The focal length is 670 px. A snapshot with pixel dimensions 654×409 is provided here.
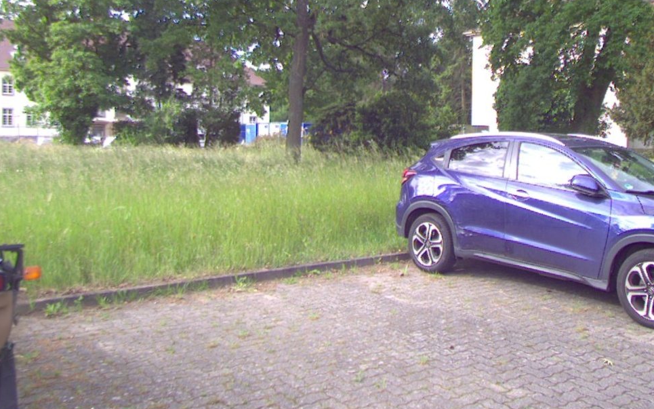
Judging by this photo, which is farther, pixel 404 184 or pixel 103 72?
pixel 103 72

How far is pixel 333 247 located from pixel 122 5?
4421 cm

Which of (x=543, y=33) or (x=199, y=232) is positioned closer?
(x=199, y=232)

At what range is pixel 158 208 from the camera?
766cm

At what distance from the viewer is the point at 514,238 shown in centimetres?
676

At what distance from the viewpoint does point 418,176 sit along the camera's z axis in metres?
7.85

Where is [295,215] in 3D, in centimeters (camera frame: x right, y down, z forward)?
(-37, 12, 830)

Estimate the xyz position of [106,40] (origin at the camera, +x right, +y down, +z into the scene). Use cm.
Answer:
(-1667, -1196, 5075)

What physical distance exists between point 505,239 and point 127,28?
139ft

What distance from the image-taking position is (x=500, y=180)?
6.90 metres

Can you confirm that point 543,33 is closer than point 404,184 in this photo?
No

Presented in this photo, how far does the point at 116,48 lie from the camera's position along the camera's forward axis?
2074 inches

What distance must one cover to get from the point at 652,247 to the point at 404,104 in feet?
93.7

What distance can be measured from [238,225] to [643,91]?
1667 inches

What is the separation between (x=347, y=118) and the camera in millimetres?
34420

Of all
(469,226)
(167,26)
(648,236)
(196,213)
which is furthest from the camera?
(167,26)

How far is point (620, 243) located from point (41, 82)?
43.7 meters

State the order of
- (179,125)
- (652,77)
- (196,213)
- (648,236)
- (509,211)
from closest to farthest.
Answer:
1. (648,236)
2. (509,211)
3. (196,213)
4. (652,77)
5. (179,125)

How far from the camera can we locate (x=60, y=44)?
4758cm

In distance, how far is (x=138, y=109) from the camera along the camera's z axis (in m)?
51.7

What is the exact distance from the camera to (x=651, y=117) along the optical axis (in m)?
42.7

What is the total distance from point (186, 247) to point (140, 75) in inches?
1626

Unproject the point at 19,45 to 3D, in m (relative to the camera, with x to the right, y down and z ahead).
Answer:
(-21.45, -10.68, 47.02)
